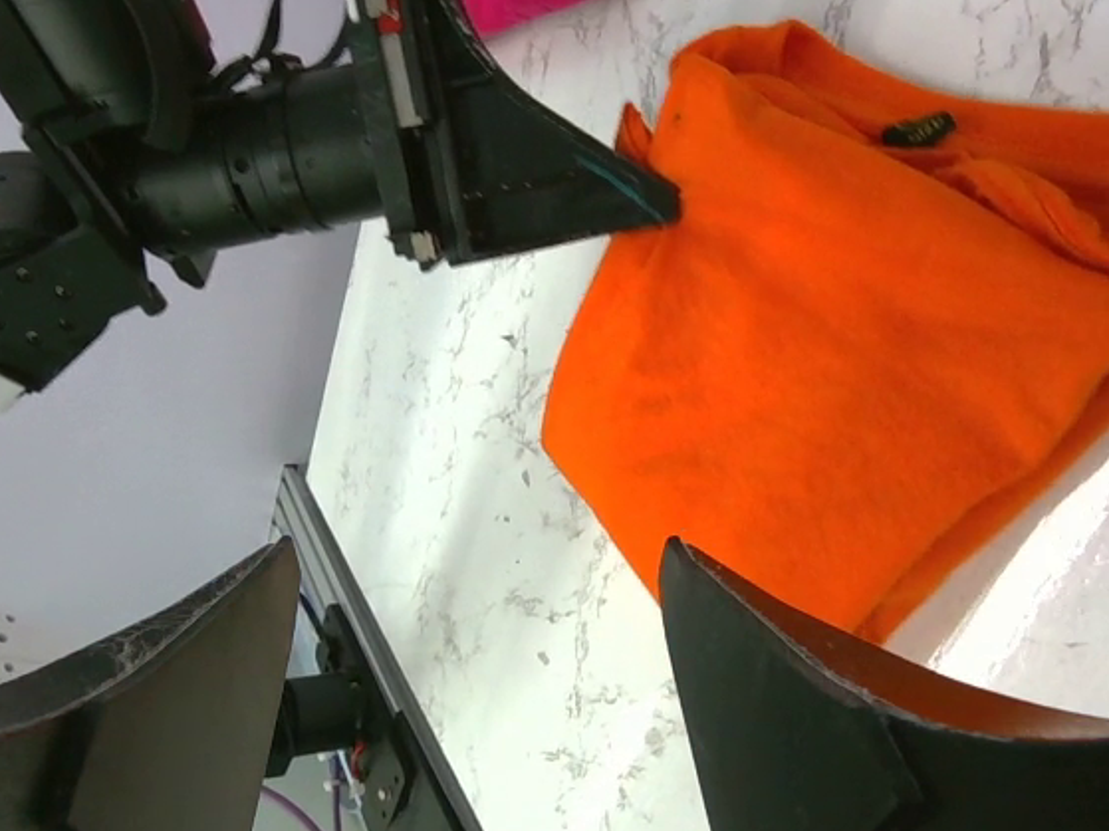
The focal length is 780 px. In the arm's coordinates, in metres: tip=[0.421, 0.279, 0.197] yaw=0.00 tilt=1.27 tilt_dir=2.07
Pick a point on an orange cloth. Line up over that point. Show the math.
Orange cloth: at (822, 381)
Spot straight below the gripper: (913, 556)
Gap right in the image: about -0.023 m
Gap up in the image: about 0.058 m
Image right, in the arm's axes = (cos(yaw), sin(yaw)) = (cos(0.00), sin(0.00)) = (1.000, 0.000)
Image up, in the arm's axes = (-sin(yaw), cos(yaw)) = (0.000, 1.000)
Move = gap right * image right + gap up * image up = -0.023 * (1.000, 0.000) + 0.058 * (0.000, 1.000) = (-0.023, 0.058) m
Target = tip + move = (0.421, 0.279) + (-0.023, 0.058) = (0.398, 0.337) m
Distance to move = sqrt((-0.023)^2 + 0.058^2) = 0.062 m
Lined up to begin with (within 0.02 m)? 0.062 >= 0.02, so no
